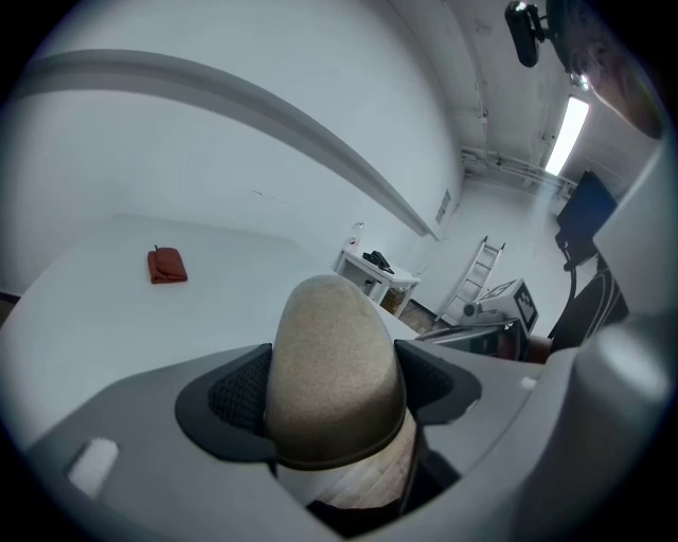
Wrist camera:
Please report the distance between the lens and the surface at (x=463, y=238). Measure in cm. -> 253.7 centimeters.
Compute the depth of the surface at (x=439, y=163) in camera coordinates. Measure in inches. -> 62.0 inches.
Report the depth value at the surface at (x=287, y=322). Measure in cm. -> 9.6 centimeters.
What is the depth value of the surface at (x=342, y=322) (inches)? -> 3.6 inches.
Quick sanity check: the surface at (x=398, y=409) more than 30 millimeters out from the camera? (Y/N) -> Y.
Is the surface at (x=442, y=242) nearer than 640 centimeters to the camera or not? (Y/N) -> Y.
